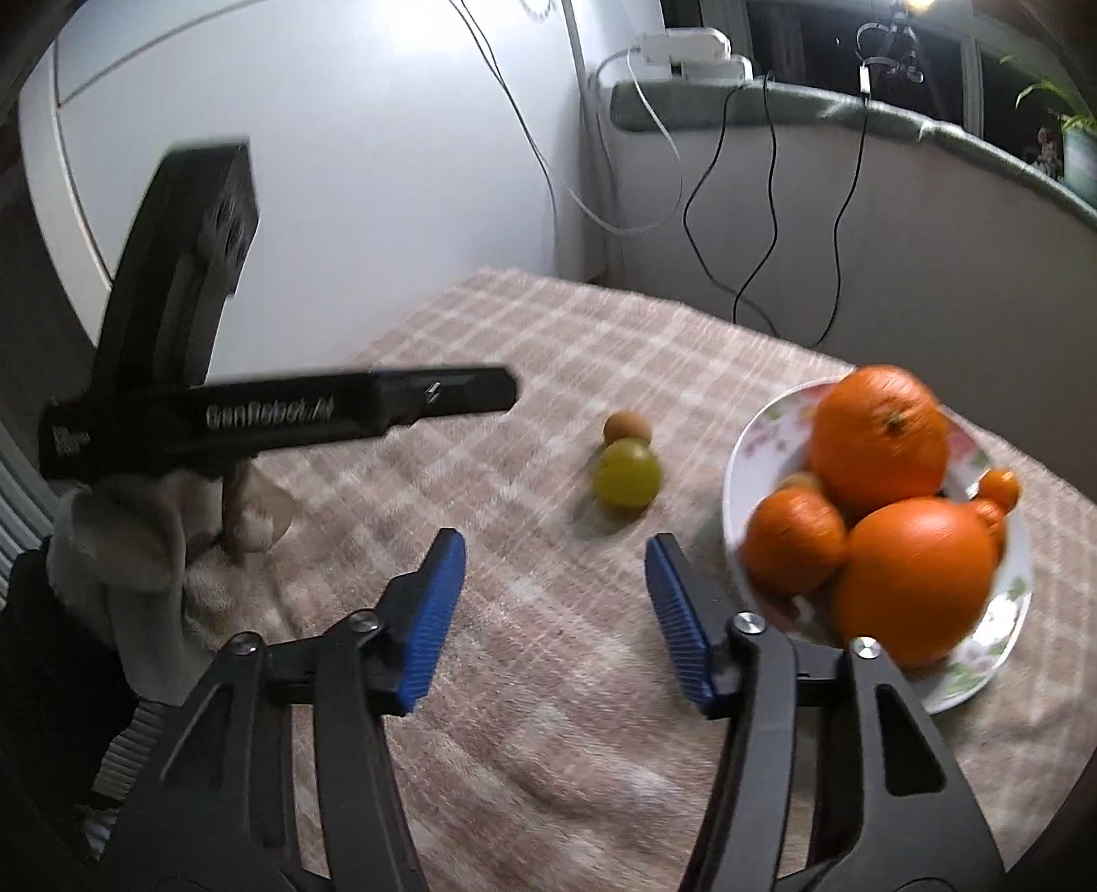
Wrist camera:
**Question:** From the camera, how far is the yellow-green fruit at (626, 475), in centimeters? Reply in plain English.
**Answer:** From where the picture was taken, the yellow-green fruit at (626, 475) is about 19.4cm away.

**Question:** How far off is the flowered plate from whoever took this picture, in centimeters? Reply in plain English.
**Answer:** Relative to the camera, the flowered plate sits at a depth of 18.7cm.

**Question:** open gripper how much for the yellow-green fruit at (626, 475), in centimeters? Reply in plain English.
**Answer:** To fit around the yellow-green fruit at (626, 475), the fingers should spread 3.2cm.

